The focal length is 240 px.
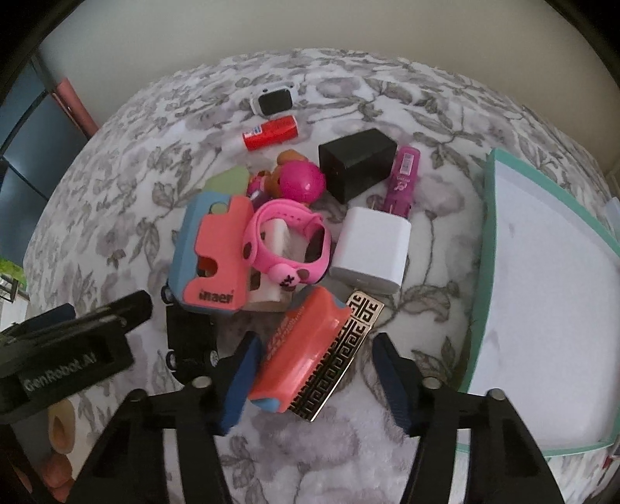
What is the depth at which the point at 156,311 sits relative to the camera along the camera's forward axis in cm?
16.1

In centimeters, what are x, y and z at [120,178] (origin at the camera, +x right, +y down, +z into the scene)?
(-28.0, -13.7, 24.0)

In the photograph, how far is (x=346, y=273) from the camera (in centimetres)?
13.4

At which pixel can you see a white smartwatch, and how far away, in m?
(275, 98), 0.211 m

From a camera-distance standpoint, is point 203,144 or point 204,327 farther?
point 203,144

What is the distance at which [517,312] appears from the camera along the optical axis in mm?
126

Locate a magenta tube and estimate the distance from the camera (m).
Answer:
(403,178), 0.165 m

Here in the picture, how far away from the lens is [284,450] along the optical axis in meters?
0.119

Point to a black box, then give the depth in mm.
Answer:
(356, 162), 140 mm

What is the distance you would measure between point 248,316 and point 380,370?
0.303 feet

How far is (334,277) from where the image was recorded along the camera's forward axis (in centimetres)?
14.7

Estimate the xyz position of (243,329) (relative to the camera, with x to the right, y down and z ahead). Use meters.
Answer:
(-0.046, 0.037, 0.149)

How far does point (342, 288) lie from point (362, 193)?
78mm

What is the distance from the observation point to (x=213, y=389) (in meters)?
0.071

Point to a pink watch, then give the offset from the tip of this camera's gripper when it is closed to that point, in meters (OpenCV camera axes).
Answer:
(286, 244), offset (-0.017, -0.053, 0.011)

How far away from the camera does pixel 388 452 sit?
11.1 cm

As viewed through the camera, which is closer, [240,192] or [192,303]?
[192,303]

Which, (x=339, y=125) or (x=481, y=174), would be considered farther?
(x=339, y=125)

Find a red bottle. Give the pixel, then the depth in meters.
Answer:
[271, 133], 0.193 meters

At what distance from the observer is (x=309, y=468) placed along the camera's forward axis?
112mm

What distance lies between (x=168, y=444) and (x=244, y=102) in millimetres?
369

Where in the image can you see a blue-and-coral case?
(212, 263)

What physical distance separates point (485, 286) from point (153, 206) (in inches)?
11.72
